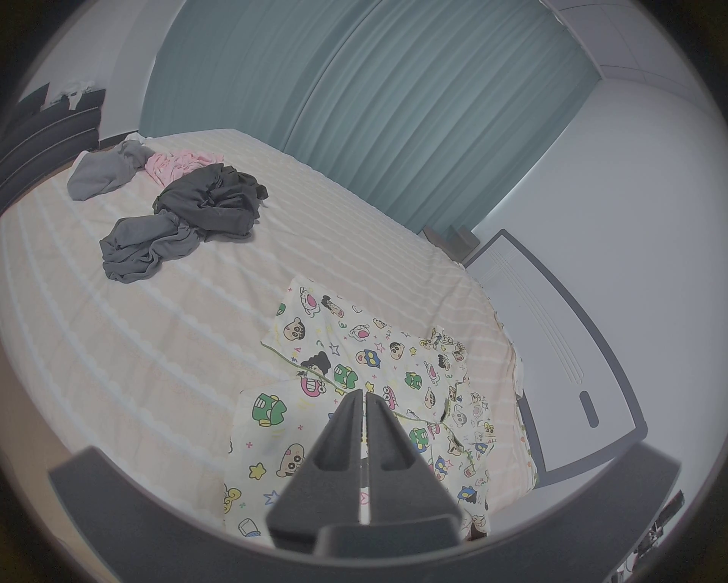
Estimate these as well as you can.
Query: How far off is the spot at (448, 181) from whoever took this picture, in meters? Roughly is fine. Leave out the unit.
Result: 1.39
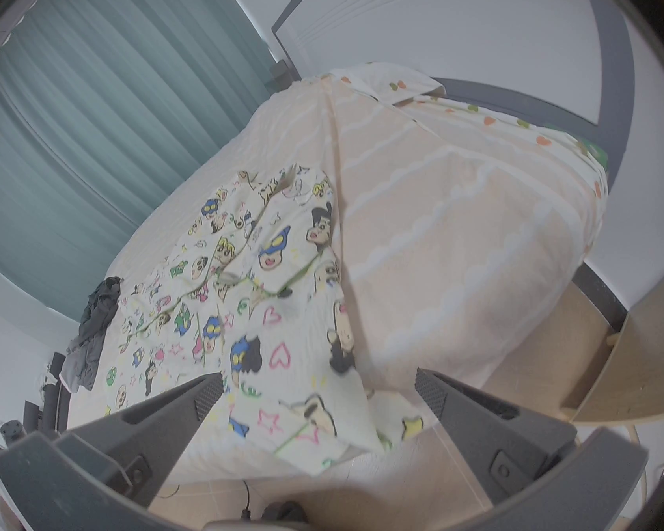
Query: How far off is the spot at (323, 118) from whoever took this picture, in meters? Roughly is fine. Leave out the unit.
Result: 0.34
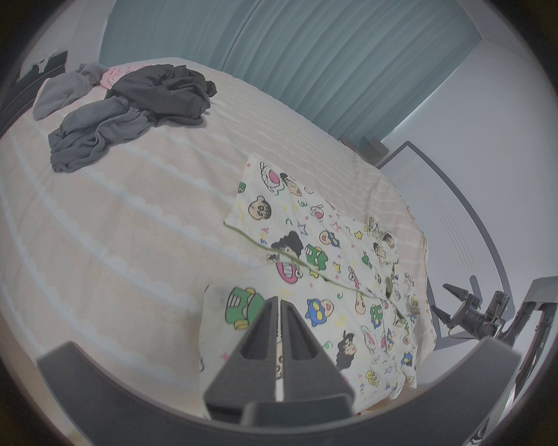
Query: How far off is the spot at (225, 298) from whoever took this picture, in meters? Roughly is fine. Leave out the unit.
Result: 0.13
